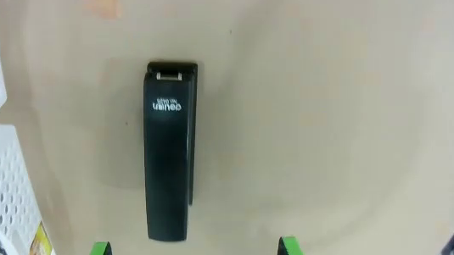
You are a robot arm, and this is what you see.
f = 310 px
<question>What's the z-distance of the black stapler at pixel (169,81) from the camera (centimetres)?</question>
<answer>16.8 cm</answer>
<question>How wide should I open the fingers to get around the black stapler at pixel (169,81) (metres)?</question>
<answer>0.029 m</answer>
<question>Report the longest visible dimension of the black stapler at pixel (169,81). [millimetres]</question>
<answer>120 mm</answer>
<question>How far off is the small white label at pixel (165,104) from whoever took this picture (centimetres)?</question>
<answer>17.2 cm</answer>
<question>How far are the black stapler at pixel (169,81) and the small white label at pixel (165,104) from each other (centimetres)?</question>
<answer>1.3 cm</answer>
